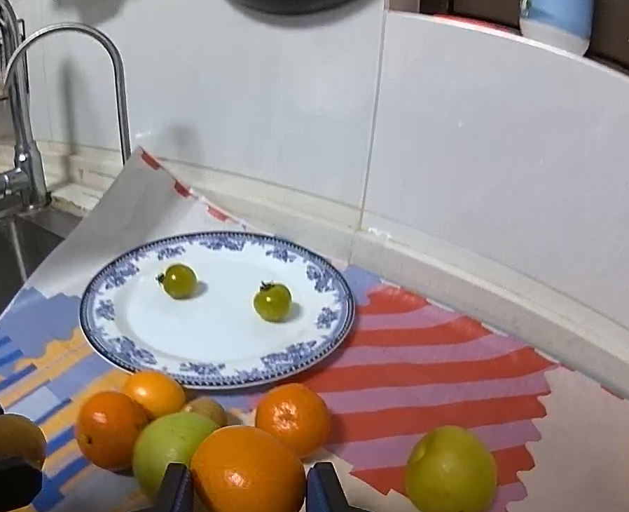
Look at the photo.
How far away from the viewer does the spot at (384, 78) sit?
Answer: 13.5 inches
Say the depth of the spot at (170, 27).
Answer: 17.0 inches
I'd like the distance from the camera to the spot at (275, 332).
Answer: 12.4 inches
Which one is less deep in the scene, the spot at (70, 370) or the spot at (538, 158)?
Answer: the spot at (70, 370)
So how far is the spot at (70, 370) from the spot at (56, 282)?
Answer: 6.1 inches
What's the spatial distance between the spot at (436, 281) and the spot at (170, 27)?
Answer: 15.5 inches
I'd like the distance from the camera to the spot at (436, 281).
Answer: 14.3 inches
